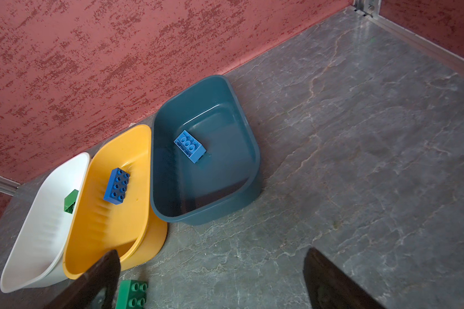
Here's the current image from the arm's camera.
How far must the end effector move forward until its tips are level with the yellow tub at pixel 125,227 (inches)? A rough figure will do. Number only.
8
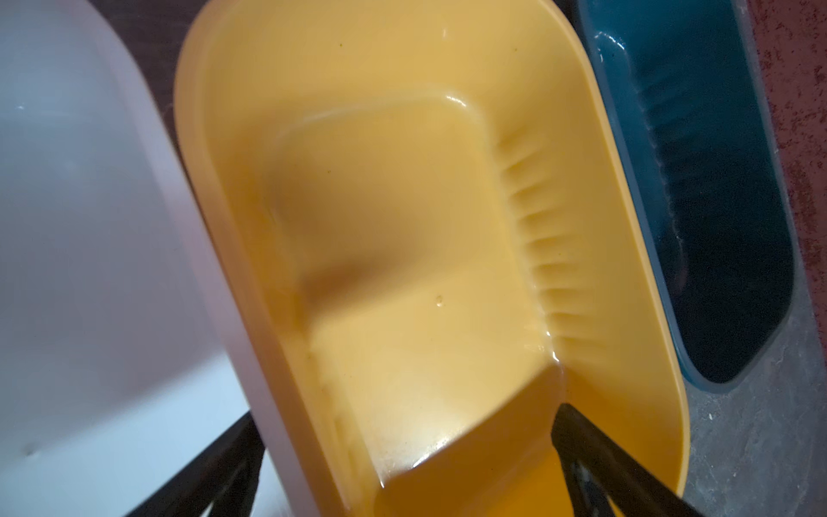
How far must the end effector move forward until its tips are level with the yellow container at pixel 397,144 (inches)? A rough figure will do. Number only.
4
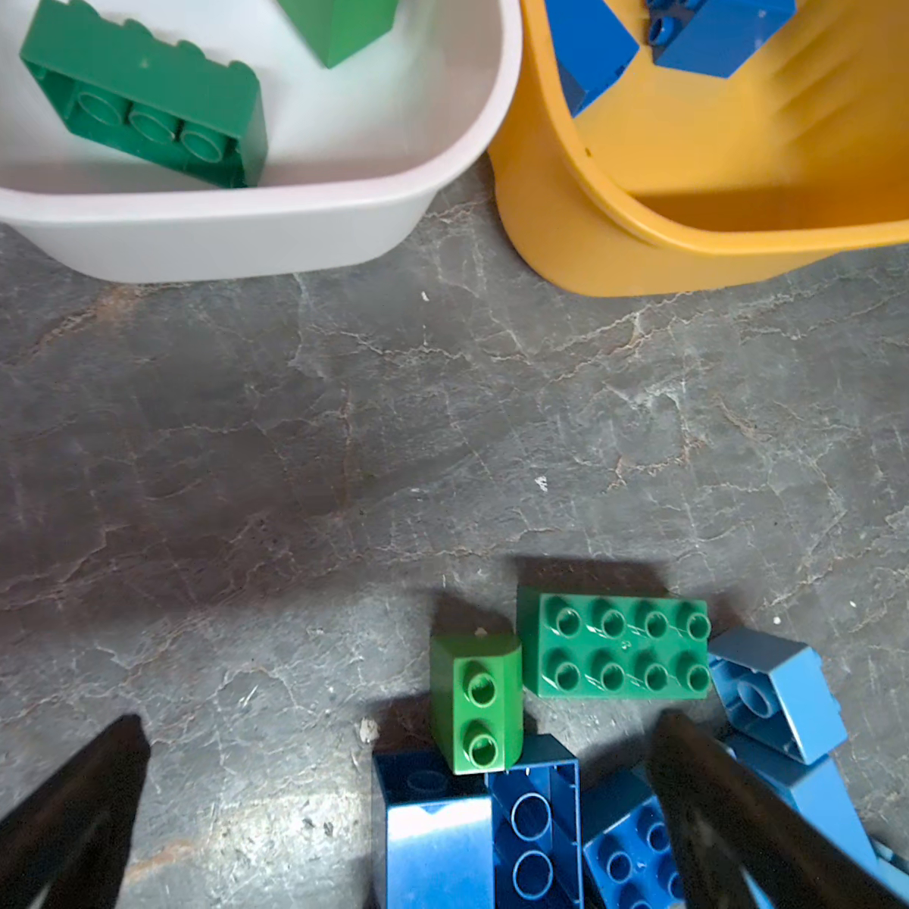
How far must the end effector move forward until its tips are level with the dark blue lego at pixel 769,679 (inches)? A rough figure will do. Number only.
2
